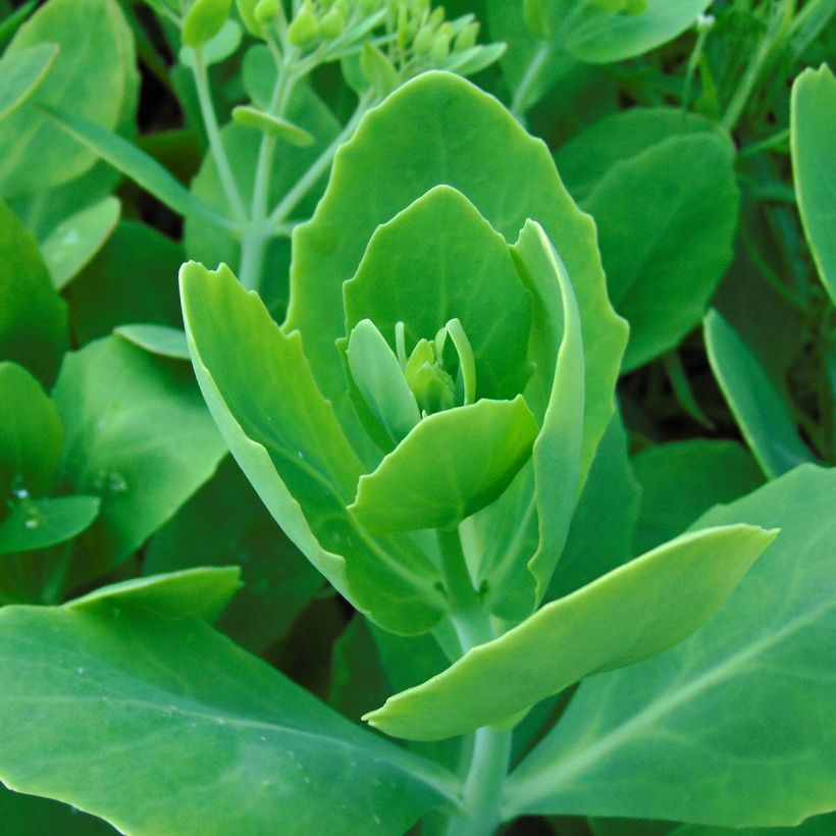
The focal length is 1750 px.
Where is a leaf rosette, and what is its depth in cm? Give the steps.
Position in the image: (422, 366)
Opposite edges: (402, 631), (442, 76)
Apparent size = √((442 − 402)² + (631 − 76)²) = 556 px
Actual size ≈ 8.1 cm
Depth = focal length × actual size / apparent size = 1750 × 8.1 / 556 = 25.5 cm
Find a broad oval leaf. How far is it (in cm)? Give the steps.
Position in the image: (581, 635)
Opposite edges: (388, 733), (774, 534)
Apparent size = √((774 − 388)² + (733 − 534)²) = 434 px
Actual size ≈ 5.5 cm
Depth = focal length × actual size / apparent size = 1750 × 5.5 / 434 = 22.2 cm
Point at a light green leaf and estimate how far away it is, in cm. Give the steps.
Position in the image: (476, 173)
Opposite edges: (332, 170), (623, 323)
Apparent size = √((623 − 332)² + (323 − 170)²) = 329 px
Actual size ≈ 5.0 cm
Depth = focal length × actual size / apparent size = 1750 × 5.0 / 329 = 26.6 cm
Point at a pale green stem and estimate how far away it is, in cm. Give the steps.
Position in the image: (216, 139)
Opposite edges: (194, 51), (243, 224)
Apparent size = √((243 − 194)² + (224 − 51)²) = 180 px
Actual size ≈ 3.4 cm
Depth = focal length × actual size / apparent size = 1750 × 3.4 / 180 = 33.1 cm
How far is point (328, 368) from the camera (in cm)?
27.8
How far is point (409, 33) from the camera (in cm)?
30.7
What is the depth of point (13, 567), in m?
0.316
